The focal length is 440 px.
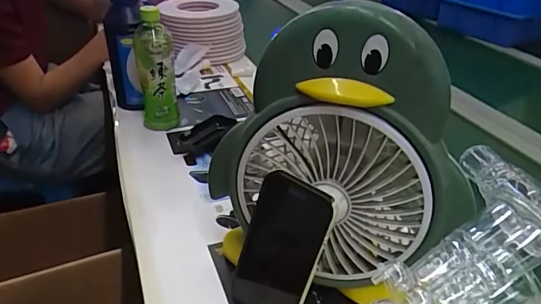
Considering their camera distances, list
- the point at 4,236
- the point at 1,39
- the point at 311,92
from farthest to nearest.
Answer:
the point at 4,236
the point at 1,39
the point at 311,92

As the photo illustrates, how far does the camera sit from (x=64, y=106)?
3.508ft

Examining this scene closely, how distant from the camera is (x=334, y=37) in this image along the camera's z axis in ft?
1.193

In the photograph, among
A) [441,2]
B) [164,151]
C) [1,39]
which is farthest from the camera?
[441,2]

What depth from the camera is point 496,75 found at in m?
1.255

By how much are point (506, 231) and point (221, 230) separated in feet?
1.105

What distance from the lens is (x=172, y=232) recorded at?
0.606 meters

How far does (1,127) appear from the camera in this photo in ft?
3.338

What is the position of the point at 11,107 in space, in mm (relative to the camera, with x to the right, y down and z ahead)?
(-602, -103, 1003)

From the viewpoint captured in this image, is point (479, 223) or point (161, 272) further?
point (161, 272)

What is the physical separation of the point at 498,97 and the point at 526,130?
0.542 metres

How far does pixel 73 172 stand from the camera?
116.3cm

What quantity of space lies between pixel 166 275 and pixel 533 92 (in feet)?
3.656

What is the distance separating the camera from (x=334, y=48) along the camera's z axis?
37.2 centimetres

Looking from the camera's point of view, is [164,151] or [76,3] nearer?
[164,151]

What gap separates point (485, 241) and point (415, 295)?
77 millimetres

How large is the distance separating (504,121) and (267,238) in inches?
18.76

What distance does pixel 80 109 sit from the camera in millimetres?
1115

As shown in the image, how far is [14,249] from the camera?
1.111m

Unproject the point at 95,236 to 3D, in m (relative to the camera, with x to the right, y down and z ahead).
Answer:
(-0.469, 0.228, 1.163)

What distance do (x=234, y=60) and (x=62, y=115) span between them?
452mm

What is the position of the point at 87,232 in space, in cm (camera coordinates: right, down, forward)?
(-48.8, 21.6, 115.8)
